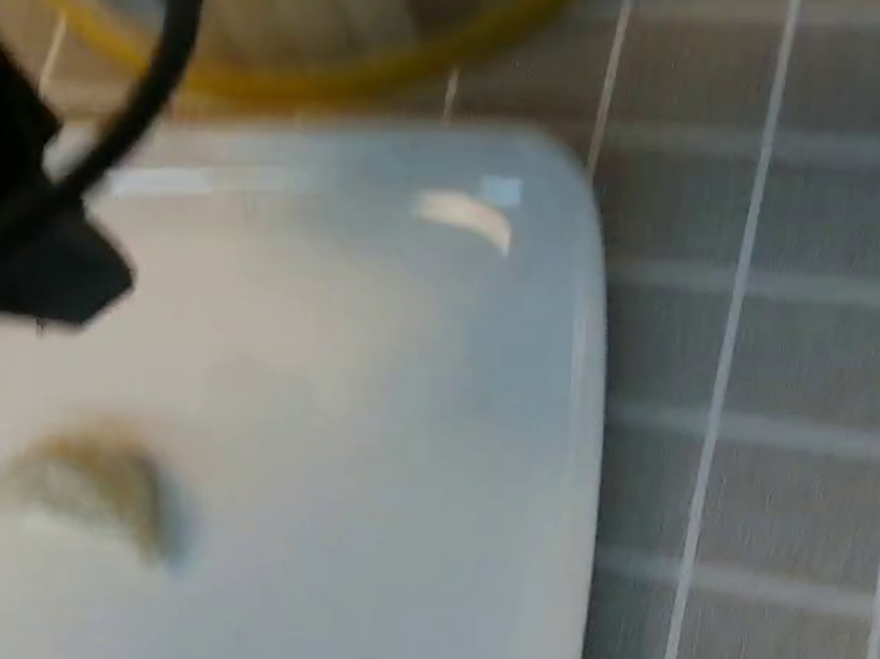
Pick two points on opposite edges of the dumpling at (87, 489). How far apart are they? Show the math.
True size ≈ 3.0 cm
Opposite edges: (76, 523), (106, 432)
Size in pixels = √((106 - 76)² + (523 - 432)²) = 96 px
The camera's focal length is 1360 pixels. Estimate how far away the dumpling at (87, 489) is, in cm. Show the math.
Distance from the camera = focal length · true size / size in pixels = 1360 · 3.0 / 96 = 42.5 cm
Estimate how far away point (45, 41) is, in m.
0.462
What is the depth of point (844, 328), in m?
0.361
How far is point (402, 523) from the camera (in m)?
0.376
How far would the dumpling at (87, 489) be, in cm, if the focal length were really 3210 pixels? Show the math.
Distance from the camera = focal length · true size / size in pixels = 3210 · 3.0 / 96 = 100.3 cm
